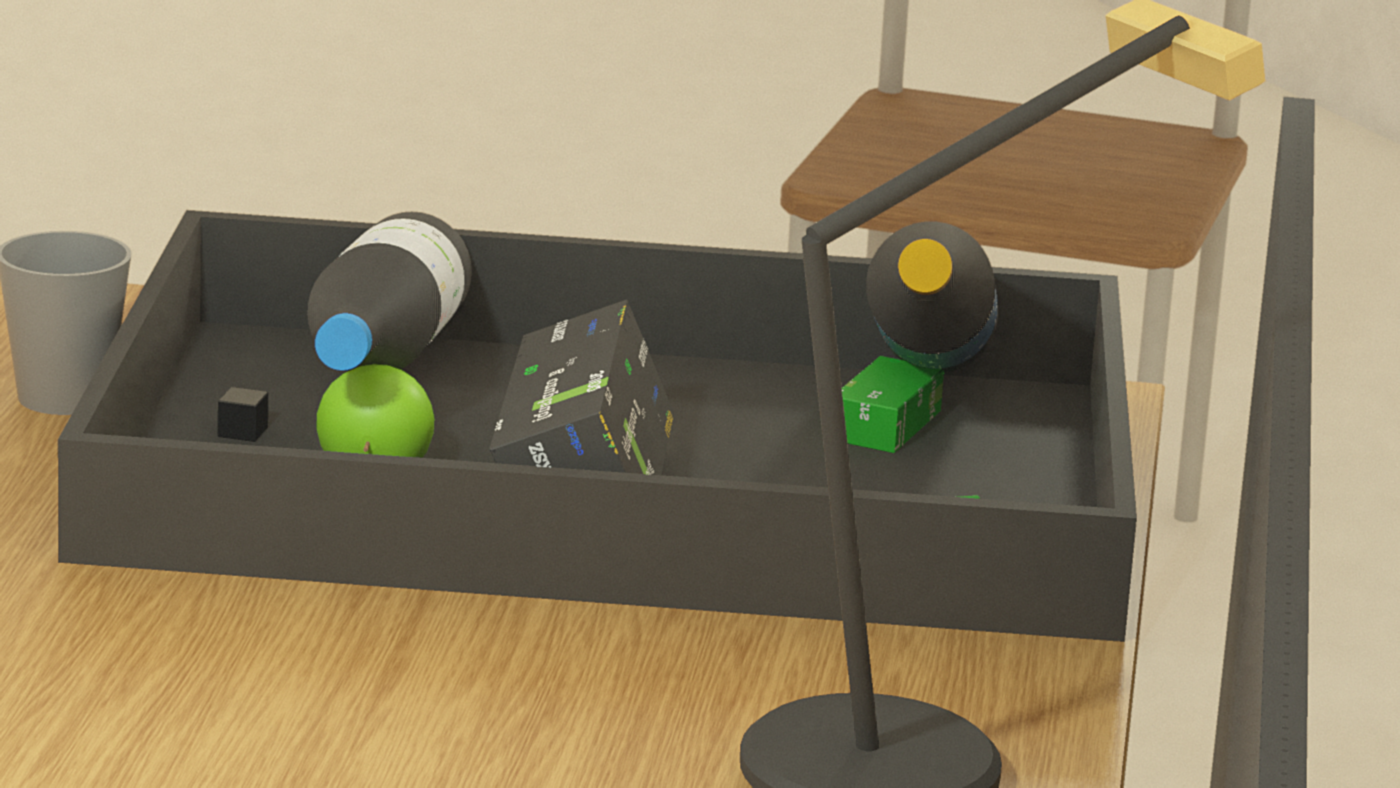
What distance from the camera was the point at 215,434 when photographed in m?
2.559

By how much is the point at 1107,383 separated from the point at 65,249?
64.8 centimetres

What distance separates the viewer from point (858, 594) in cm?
212.3

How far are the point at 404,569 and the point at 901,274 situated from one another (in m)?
0.325

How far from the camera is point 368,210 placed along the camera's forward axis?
5675mm

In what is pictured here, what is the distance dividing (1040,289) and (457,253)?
0.372 metres

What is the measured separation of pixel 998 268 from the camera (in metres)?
2.697

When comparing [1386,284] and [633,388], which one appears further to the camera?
[1386,284]

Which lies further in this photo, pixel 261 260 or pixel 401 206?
pixel 401 206

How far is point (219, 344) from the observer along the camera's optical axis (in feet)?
8.859

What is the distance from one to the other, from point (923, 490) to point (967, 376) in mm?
198

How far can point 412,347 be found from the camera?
8.232 ft

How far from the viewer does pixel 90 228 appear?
218.50 inches

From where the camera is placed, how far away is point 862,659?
2140 mm

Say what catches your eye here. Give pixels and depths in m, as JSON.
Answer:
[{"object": "cube", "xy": [243, 414], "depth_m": 2.545}, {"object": "box", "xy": [890, 403], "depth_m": 2.584}]

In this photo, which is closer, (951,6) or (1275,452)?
(1275,452)

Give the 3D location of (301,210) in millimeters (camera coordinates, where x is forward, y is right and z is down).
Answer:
(5661, -534, -246)

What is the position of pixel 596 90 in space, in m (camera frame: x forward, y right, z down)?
(6.231, -0.153, -0.448)
